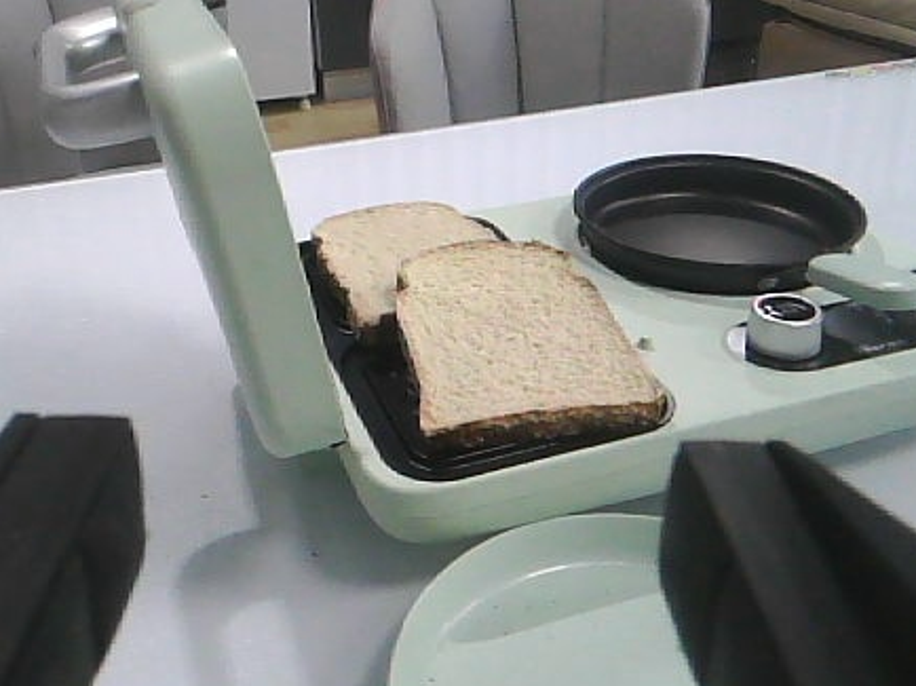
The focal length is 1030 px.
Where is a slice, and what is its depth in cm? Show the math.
Location: (518, 349)
Opposite edges: (406, 350), (621, 332)
Size in pixels = √((621 - 406)² + (350 - 332)²) = 216 px
True size ≈ 10.3 cm
Depth = focal length × true size / size in pixels = 1030 × 10.3 / 216 = 49.1 cm
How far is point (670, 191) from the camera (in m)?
0.68
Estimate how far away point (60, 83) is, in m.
0.39
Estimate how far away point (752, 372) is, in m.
0.49
